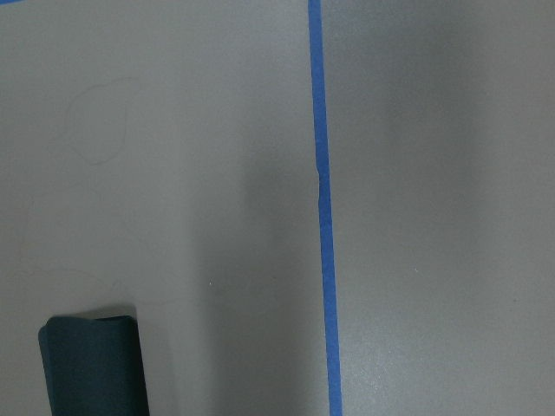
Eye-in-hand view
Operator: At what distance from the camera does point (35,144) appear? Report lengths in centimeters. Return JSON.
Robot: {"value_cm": 36.4}
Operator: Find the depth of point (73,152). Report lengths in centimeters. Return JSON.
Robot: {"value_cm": 35.7}
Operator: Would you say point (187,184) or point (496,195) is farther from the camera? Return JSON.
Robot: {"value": "point (187,184)"}
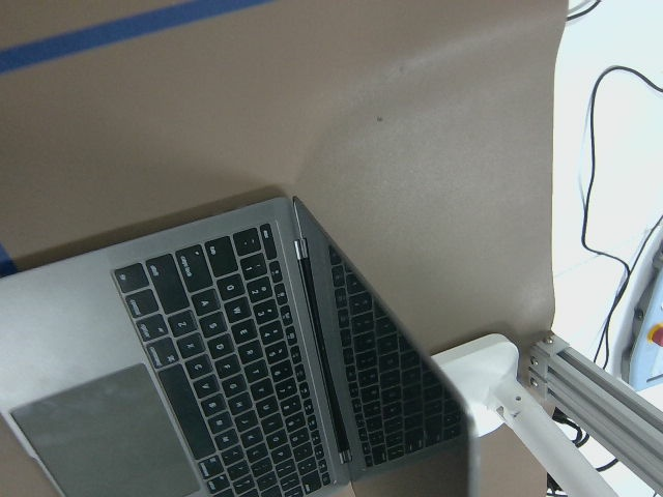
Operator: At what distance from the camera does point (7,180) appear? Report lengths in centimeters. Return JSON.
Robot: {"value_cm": 25.8}
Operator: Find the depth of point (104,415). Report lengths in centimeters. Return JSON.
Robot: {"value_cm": 33.1}
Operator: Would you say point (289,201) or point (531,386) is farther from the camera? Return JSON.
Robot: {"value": "point (531,386)"}
